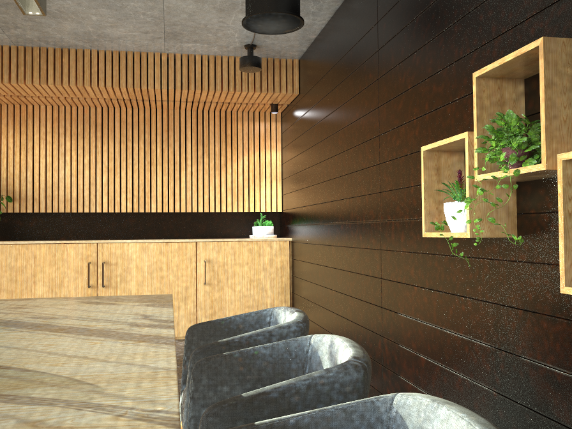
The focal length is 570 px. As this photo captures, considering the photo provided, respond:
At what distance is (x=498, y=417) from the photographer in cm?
282

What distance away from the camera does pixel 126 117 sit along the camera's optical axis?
25.4ft

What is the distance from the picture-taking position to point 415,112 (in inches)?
147

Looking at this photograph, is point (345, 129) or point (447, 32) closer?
point (447, 32)

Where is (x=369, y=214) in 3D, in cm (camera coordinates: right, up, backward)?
(67, 0, -460)

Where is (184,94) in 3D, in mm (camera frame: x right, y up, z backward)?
(-1246, 1481, -6942)

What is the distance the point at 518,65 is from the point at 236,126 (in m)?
5.88

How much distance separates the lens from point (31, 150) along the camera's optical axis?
7424 millimetres

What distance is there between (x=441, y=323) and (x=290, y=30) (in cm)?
272

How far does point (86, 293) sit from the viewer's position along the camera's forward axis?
694 cm

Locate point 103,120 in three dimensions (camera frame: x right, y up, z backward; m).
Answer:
(-2.48, 1.27, -7.62)

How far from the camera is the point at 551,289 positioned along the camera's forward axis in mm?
2427

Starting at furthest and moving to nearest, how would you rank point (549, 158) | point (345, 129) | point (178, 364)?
1. point (178, 364)
2. point (345, 129)
3. point (549, 158)

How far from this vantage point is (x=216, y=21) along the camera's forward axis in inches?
225

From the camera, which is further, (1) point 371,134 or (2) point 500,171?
(1) point 371,134

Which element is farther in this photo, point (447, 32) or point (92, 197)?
point (92, 197)

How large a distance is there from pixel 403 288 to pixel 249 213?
14.7 feet

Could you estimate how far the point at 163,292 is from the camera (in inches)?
281

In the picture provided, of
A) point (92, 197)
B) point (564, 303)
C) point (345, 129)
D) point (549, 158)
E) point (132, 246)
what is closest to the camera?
point (549, 158)

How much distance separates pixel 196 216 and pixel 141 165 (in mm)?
1051

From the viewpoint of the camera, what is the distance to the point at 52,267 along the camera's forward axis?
6.87 m

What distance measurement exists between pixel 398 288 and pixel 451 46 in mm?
1683

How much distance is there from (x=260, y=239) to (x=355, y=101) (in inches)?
115
